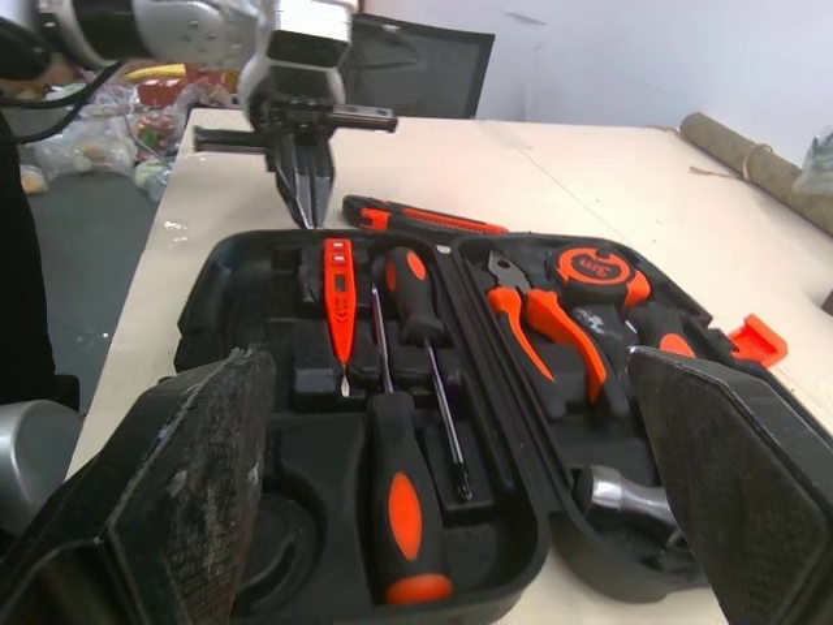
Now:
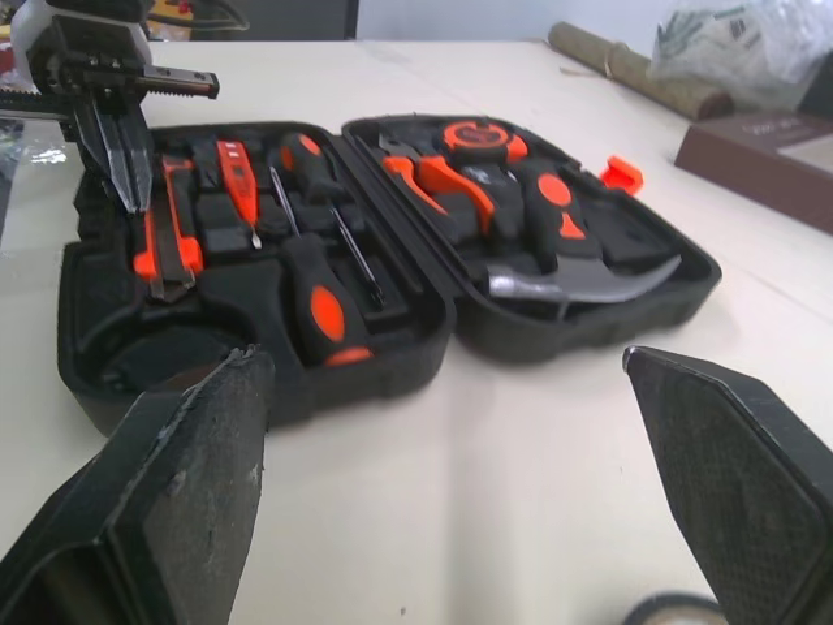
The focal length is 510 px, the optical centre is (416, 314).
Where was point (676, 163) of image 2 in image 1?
[823, 307]
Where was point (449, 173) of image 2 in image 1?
[560, 316]
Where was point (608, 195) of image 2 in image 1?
[740, 368]
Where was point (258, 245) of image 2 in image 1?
[346, 392]
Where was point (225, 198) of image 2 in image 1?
[322, 325]
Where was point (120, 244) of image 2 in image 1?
hidden
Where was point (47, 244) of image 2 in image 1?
[150, 348]
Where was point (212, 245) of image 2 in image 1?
[300, 385]
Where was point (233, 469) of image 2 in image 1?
on the gripper
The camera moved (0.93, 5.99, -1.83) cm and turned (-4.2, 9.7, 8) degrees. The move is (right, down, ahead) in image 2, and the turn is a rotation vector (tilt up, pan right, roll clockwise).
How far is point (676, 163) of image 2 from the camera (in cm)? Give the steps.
Same point in image 1: (823, 307)
Lens distortion: too large to triangulate
Depth ≈ 44.5 cm
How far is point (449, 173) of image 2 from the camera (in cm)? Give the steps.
Same point in image 1: (560, 316)
Lens distortion: small
Without the rotation = (560, 316) rotated by (4.2, -9.7, -8) degrees = (467, 266)
Shift in y = 266 − 173 = 93 px
Pixels from centre = 266 − 314 = -48 px
Depth = (focal length × move down − pixels from centre × move ahead) ÷ shift = (510 × 5.99 − (-48) × (-1.83)) ÷ 93 = (3054.9 − 87.84) ÷ 93 = 2967.06 ÷ 93 = 31.9 cm
